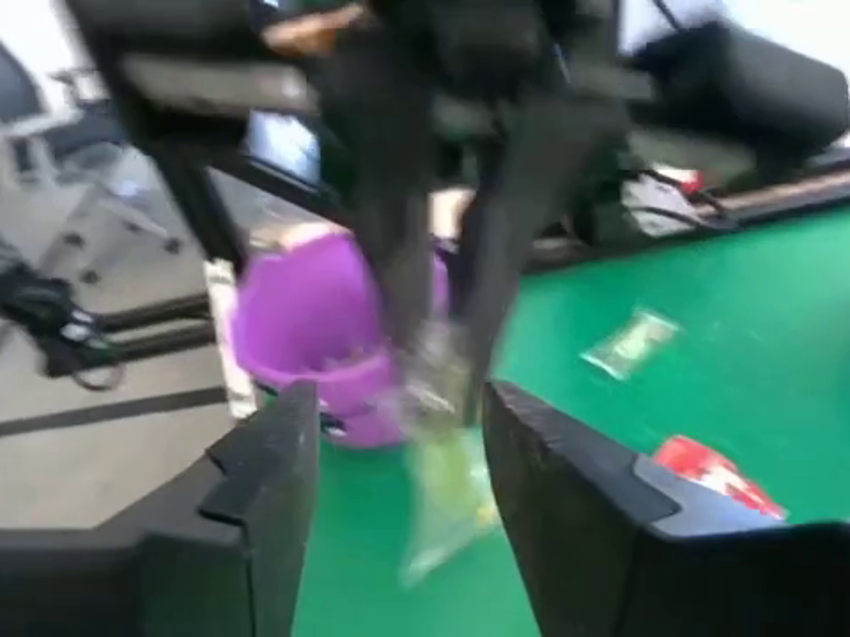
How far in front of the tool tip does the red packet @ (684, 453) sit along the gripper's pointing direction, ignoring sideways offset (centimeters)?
24.0
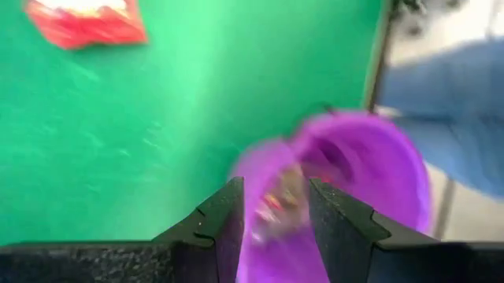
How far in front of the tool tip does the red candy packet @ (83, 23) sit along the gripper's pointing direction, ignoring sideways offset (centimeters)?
13.3
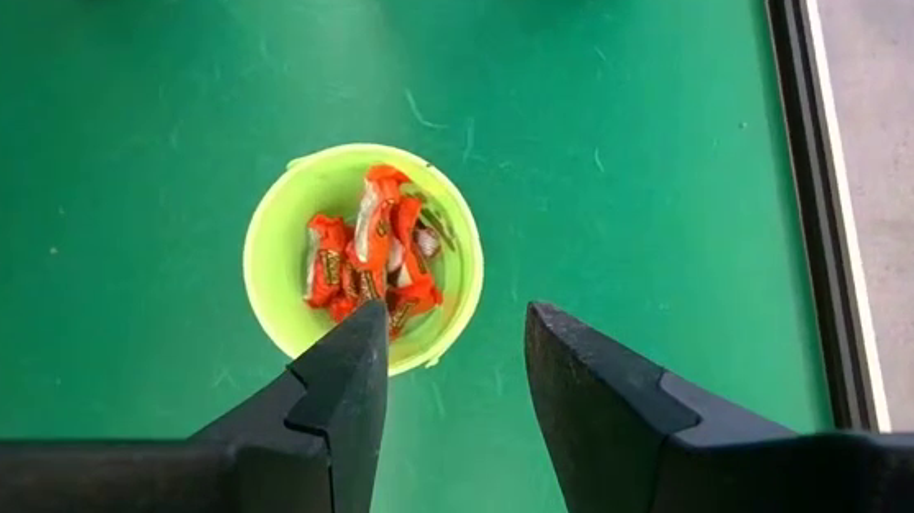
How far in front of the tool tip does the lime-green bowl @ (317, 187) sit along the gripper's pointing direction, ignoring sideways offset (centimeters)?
26.6
